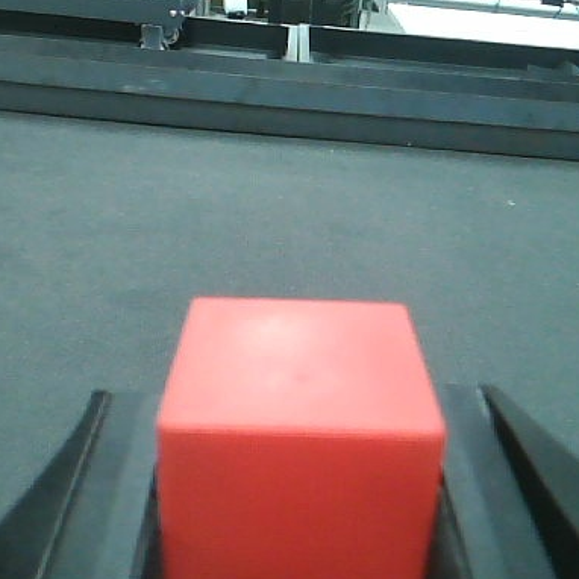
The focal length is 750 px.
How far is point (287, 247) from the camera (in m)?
0.714
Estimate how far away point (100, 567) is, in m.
0.077
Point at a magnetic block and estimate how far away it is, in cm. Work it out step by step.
Pixel: (303, 432)
Edge pixels: (158, 460), (441, 460)
Apparent size = 441 − 158 = 283 px
Real size ≈ 3.2 cm
Distance from the camera = focal length × real size / apparent size = 750 × 3.2 / 283 = 8.5 cm
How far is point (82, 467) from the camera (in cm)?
9.1
